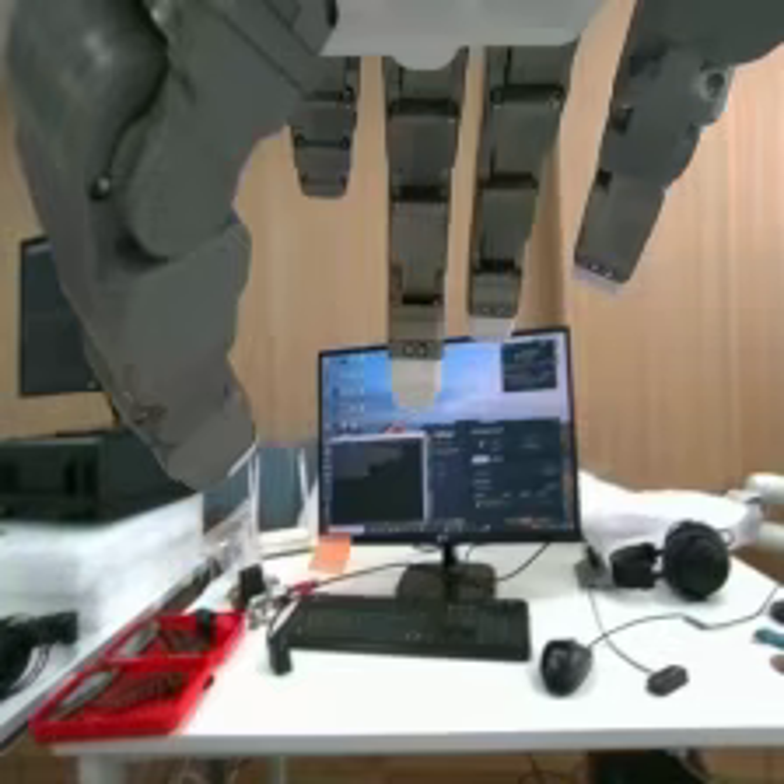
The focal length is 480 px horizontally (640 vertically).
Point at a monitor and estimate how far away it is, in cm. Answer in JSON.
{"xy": [495, 456], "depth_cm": 97.6}
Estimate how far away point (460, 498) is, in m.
0.984
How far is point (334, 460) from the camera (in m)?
1.054
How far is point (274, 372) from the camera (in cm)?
281.1
